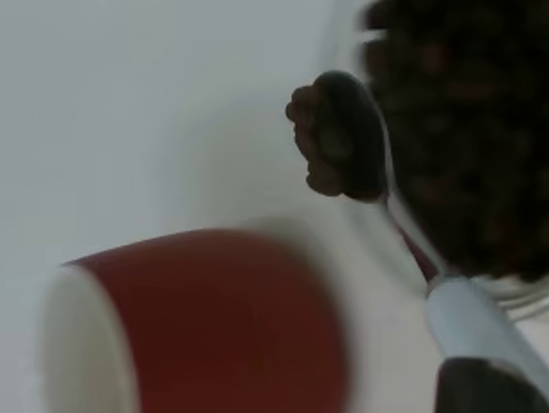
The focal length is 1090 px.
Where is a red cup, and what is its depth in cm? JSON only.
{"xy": [195, 368], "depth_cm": 34.7}
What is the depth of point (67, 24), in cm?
57.2
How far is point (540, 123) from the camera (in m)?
0.223
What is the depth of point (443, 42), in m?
0.238
